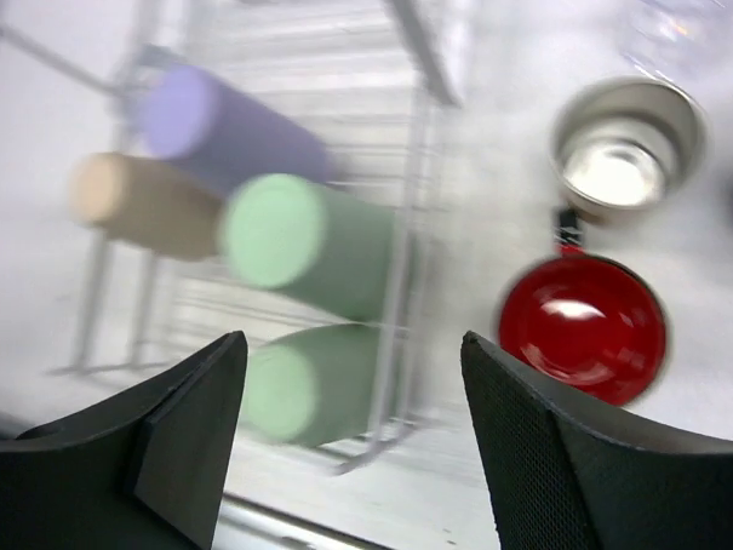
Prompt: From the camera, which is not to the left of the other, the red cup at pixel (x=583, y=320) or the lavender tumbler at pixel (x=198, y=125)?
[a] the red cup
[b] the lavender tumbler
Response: a

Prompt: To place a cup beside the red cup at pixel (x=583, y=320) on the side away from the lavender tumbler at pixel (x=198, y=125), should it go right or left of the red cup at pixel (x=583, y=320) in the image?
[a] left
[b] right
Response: b

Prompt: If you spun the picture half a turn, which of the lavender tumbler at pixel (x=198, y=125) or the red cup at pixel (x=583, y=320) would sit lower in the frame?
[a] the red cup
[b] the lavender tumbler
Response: b

